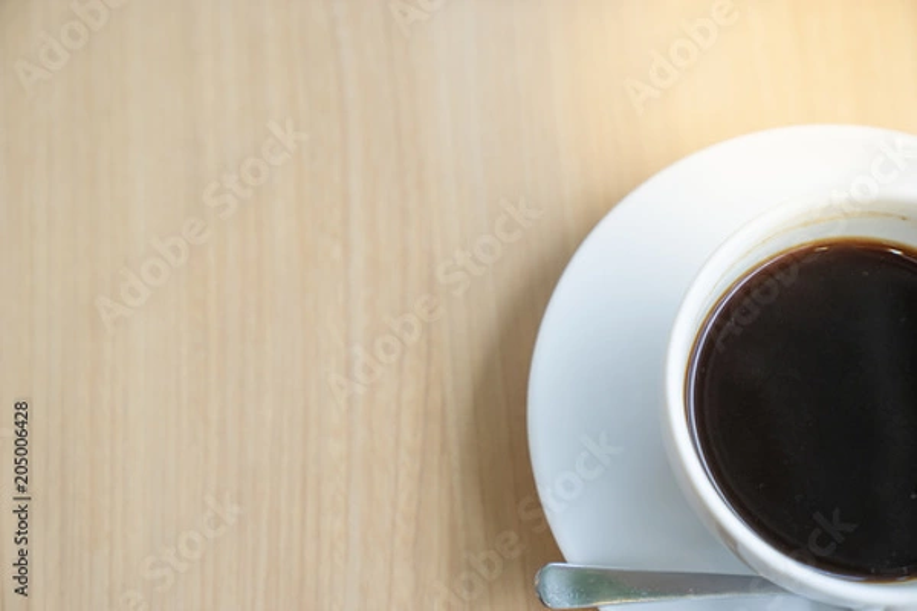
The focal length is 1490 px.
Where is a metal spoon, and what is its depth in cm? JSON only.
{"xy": [639, 585], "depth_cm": 37.2}
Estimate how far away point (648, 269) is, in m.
0.394
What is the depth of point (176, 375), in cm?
43.6
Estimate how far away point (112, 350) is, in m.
0.440
